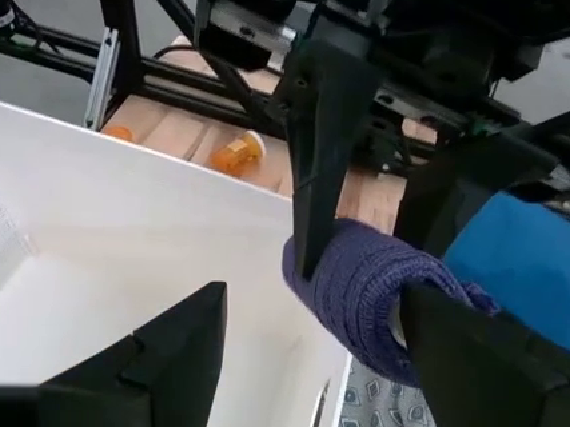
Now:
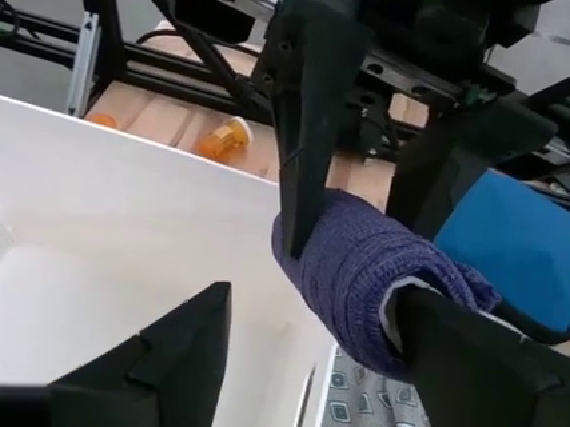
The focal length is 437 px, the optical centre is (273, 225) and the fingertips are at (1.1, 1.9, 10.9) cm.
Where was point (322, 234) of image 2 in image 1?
[333, 252]
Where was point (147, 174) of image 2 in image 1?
[165, 187]
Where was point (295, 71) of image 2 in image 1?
[310, 103]
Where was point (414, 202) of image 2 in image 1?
[422, 224]
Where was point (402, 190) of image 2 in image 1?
[409, 213]
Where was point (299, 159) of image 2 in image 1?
[312, 187]
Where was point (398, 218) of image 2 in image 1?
[405, 239]
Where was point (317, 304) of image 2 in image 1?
[329, 316]
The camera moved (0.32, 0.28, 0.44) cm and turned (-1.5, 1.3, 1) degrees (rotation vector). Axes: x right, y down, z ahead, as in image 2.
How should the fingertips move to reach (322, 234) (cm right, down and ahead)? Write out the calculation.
Same point in image 1: (333, 252)
Lens distortion: small
With the camera's turn undone = (333, 252) rotated by (1.5, -1.3, -1) degrees = (323, 240)
Parallax in y = 240 − 234 = 6 px, too small to triangulate
Estimated depth ≈ 14.2 cm
Right of the camera = (x − centre x) × depth ÷ focal length = (322 − 273) × 14.2 ÷ 437 = 1.6 cm
Down from the camera = (y − centre y) × depth ÷ focal length = (234 − 225) × 14.2 ÷ 437 = 0.3 cm
Offset = (right, down, depth) − fingertips = (1.6, 0.3, 14.2) − (1.1, 1.9, 10.9) = (0.5, -1.6, 3.3) cm
Would closing now pinch that exact spot? no
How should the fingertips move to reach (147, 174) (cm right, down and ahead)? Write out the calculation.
Same point in image 1: (165, 187)
Lens distortion: small
With the camera's turn undone = (165, 187) rotated by (1.5, -1.3, -1) degrees = (153, 177)
Parallax in x = 153 − 147 = 6 px, too small to triangulate
Estimated depth ≈ 34.7 cm
Right of the camera = (x − centre x) × depth ÷ focal length = (147 − 273) × 34.7 ÷ 437 = -10.0 cm
Down from the camera = (y − centre y) × depth ÷ focal length = (174 − 225) × 34.7 ÷ 437 = -4.0 cm
Offset = (right, down, depth) − fingertips = (-10.0, -4.0, 34.7) − (1.1, 1.9, 10.9) = (-11.1, -5.9, 23.8) cm
Would closing now pinch that exact spot? no
